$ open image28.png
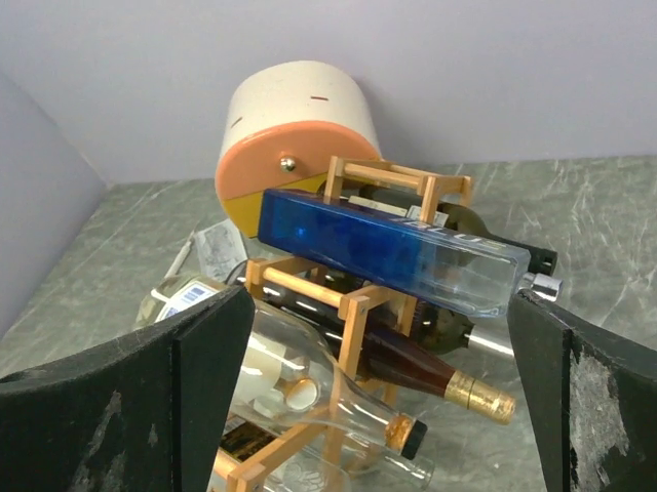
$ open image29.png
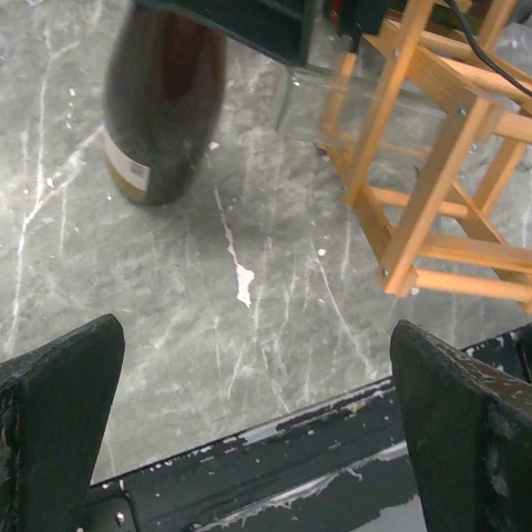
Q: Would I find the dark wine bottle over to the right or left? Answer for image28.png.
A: right
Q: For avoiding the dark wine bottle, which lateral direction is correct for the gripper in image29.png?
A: right
